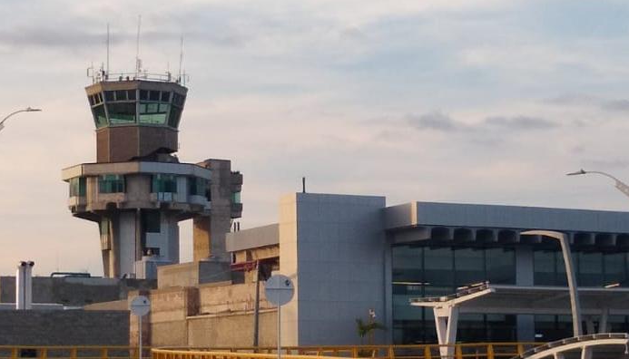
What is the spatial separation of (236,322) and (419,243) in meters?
10.7

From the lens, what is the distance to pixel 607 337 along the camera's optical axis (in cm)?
5140

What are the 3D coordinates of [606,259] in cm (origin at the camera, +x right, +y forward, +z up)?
(1622, 7272, -446)

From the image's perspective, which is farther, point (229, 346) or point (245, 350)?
point (229, 346)

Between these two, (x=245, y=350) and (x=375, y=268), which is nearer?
(x=245, y=350)

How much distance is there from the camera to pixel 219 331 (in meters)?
72.1

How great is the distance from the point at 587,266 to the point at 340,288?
15.0m

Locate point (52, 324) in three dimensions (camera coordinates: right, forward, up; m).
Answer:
(-14.44, 72.19, -7.97)

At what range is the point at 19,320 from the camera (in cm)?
7196

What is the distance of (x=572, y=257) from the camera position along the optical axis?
70865mm

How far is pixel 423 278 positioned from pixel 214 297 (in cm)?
1292

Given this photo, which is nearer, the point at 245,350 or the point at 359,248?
the point at 245,350

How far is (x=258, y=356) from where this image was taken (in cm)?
3415

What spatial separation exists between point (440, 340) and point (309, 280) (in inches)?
346

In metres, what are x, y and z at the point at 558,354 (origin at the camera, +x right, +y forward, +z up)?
(10.17, 54.43, -7.27)

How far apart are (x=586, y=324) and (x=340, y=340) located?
1532 cm

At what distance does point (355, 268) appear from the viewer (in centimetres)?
6661

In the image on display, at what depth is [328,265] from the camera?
6594 cm

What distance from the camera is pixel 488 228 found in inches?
2646

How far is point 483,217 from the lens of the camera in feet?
220

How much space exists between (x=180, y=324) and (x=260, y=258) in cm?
686
